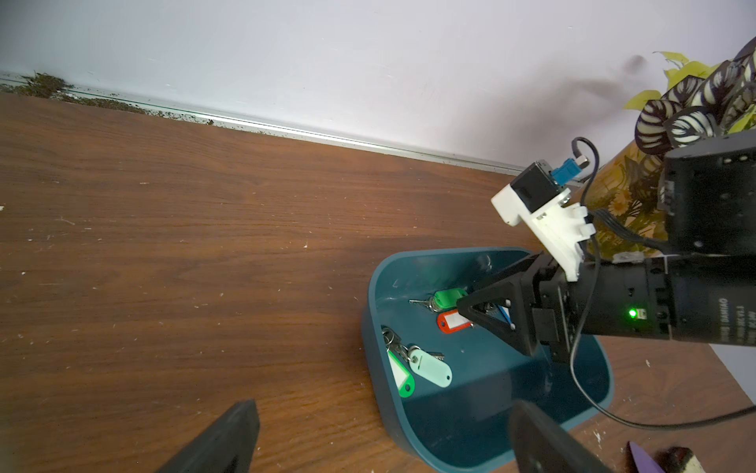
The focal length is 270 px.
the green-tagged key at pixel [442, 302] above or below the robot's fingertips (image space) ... above
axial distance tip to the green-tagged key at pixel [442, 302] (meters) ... 0.19
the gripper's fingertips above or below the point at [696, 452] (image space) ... above
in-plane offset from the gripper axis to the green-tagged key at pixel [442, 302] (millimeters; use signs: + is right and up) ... [75, -98]
